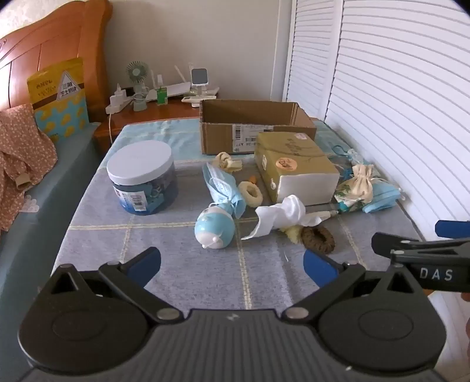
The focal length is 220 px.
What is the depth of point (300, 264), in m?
0.24
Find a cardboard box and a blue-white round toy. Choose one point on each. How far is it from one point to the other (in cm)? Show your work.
Cardboard box: pixel (231, 125), depth: about 37.2 cm
Blue-white round toy: pixel (214, 228), depth: about 23.3 cm
Gap in the image plane: about 16.2 cm
Depth gap = 37.2 - 23.3 = 13.9 cm
Distance = sqrt(gap in the image plane^2 + depth gap^2) = sqrt(16.2^2 + 13.9^2) = 21.3 cm
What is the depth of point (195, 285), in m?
0.22
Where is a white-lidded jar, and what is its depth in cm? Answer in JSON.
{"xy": [141, 169], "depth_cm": 26.4}
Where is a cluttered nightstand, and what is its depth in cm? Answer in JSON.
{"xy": [176, 109], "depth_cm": 77.3}
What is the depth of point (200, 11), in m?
0.73
